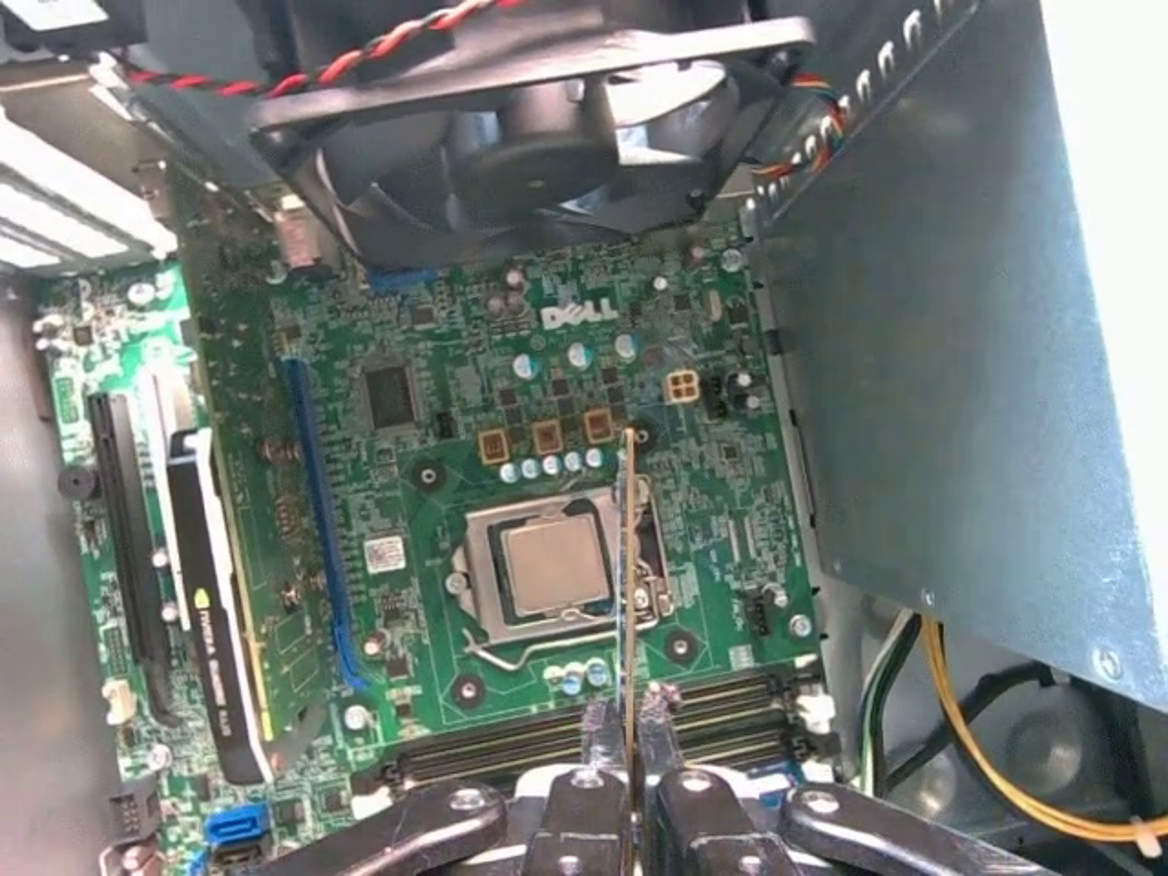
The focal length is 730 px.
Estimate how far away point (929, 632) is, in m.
0.24
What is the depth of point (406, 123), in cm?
13.9
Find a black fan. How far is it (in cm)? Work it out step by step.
Pixel: (553, 123)
Edges: (274, 165), (781, 88)
Size in the image = √((781 - 274)² + (165 - 88)²) = 513 px
True size ≈ 9.1 cm
Distance = focal length · true size / size in the image = 730 · 9.1 / 513 = 12.9 cm
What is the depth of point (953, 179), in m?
0.15
